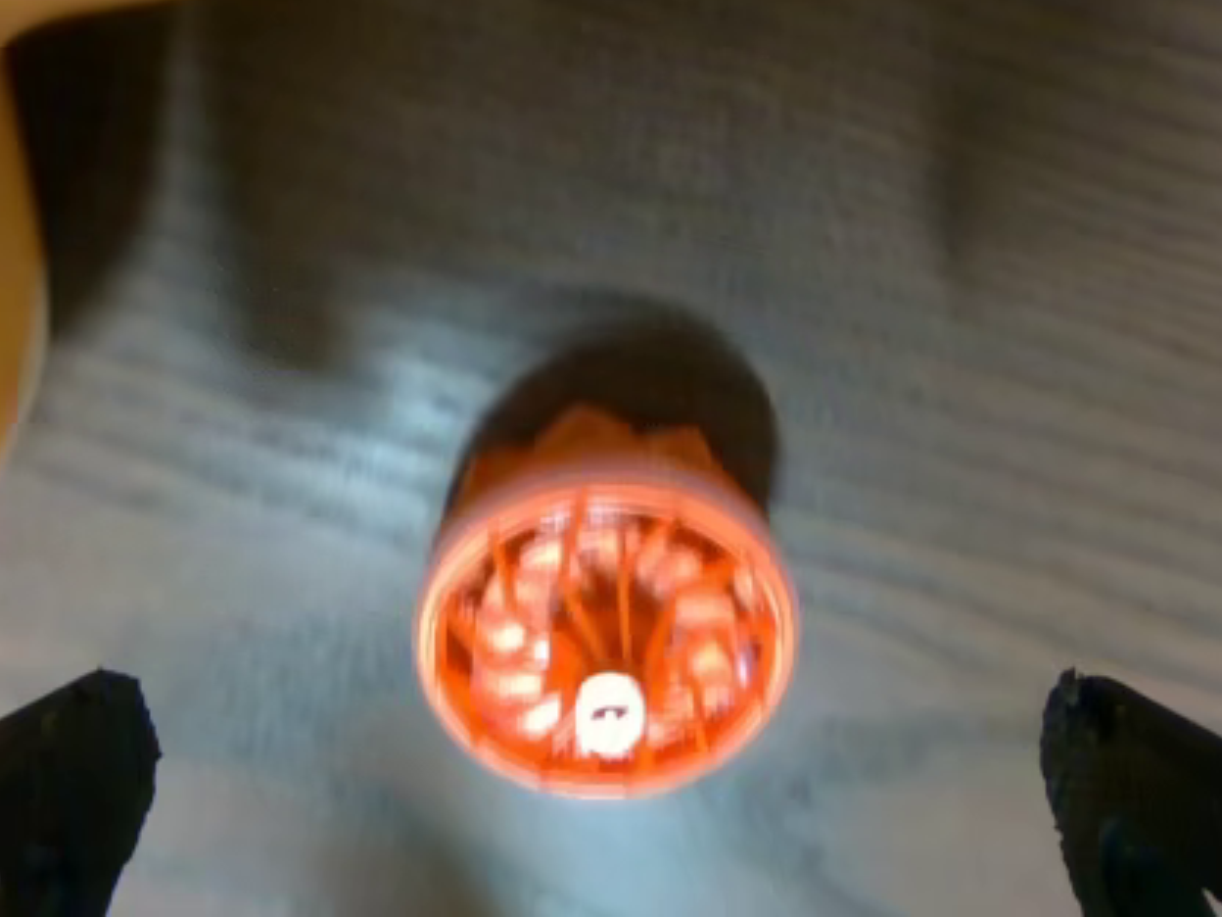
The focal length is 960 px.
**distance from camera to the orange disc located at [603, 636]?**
0.12 m or so.

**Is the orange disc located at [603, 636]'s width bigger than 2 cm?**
yes

